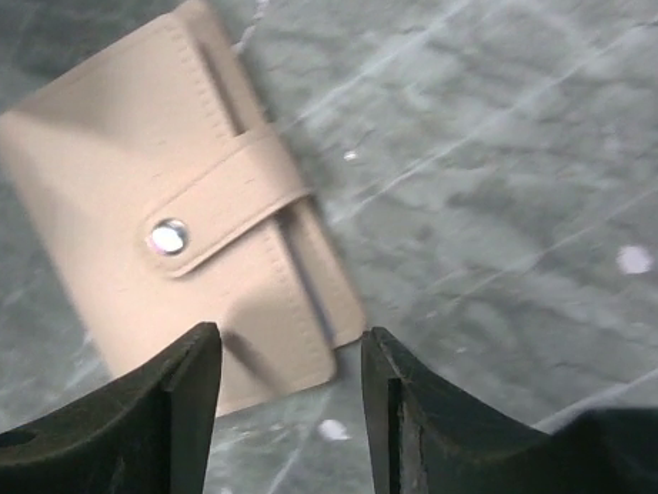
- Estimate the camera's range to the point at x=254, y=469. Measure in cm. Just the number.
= 17.8
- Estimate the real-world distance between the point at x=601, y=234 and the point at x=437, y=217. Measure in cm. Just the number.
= 4.0
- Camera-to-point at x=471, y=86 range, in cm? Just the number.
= 14.3
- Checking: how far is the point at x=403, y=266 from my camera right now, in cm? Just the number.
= 15.5
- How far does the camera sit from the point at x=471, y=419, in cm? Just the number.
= 8.0
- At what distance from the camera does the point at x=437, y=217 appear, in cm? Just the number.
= 15.0
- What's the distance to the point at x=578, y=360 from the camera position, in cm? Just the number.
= 14.6
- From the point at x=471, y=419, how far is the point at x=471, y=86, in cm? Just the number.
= 9.1
